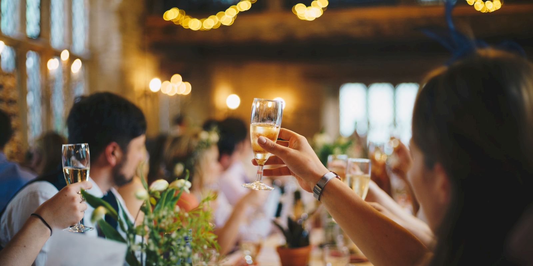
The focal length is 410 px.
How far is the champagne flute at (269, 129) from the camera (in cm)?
128.8
